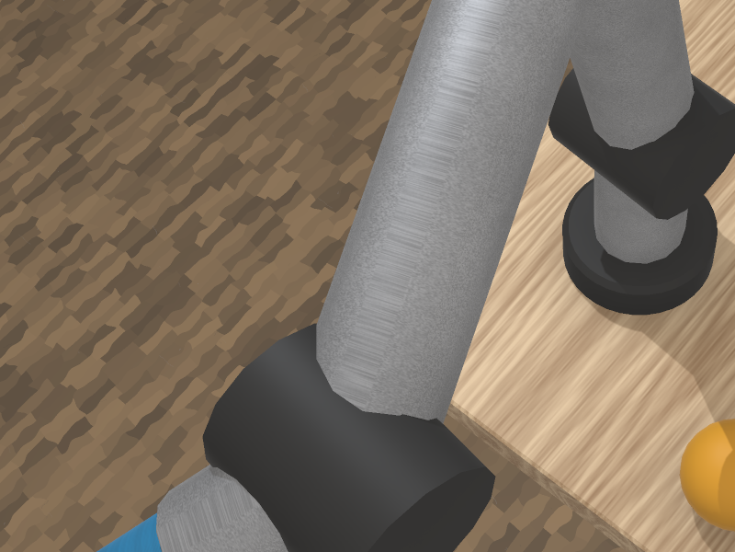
Is distance camera to pixel (572, 249) smaller than 39 centimeters? Yes or no?
no

Please determine whether pixel (401, 186) is closer to the camera than pixel (162, 435). Yes or no?
yes

Pixel (242, 155) and pixel (401, 186): distance? Answer in a sentence.
distance from pixel (242, 155) to pixel (401, 186) is roughly 153.4 centimeters

Guess how far pixel (558, 453) is from the lens. Answer in a sentence.
In this image, the depth of pixel (558, 453) is roughly 75.9 centimeters.

Could you estimate how far pixel (588, 171) is from the camera? Answer in a sentence.
The distance between the lens and pixel (588, 171) is 85.7 centimeters.

How far is pixel (242, 155) from me, looking through this camera? Answer in a sentence.
Pixel (242, 155) sits 195.1 centimeters from the camera.

How far off is pixel (658, 260) from whoever took this picture? Answer in a sentence.
The depth of pixel (658, 260) is 77.5 centimeters.

